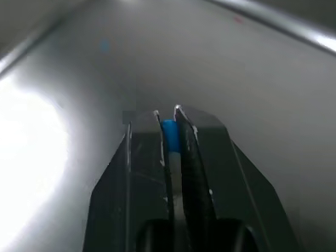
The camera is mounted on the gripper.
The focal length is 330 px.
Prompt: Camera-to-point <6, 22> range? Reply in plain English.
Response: Somewhere near 14.2 cm.

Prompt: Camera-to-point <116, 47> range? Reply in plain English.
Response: Somewhere near 14.1 cm.

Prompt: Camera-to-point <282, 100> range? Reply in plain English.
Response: Somewhere near 11.5 cm.

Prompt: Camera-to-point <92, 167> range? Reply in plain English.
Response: Somewhere near 11.5 cm.

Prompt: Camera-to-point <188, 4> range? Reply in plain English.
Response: Somewhere near 14.4 cm.

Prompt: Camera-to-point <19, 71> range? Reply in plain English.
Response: Somewhere near 14.5 cm.

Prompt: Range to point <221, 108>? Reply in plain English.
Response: 11.7 cm, roughly.

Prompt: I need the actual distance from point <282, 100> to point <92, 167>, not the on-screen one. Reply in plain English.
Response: Around 6.8 cm, point to point.

